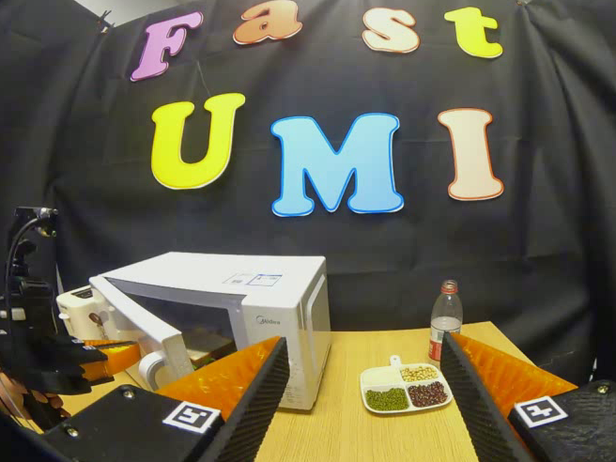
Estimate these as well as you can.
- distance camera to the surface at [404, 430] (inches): 13.6
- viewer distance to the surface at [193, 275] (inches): 20.6
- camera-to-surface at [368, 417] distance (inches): 15.5
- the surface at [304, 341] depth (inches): 16.7
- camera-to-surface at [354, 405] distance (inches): 17.0
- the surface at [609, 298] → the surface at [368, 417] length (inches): 28.3
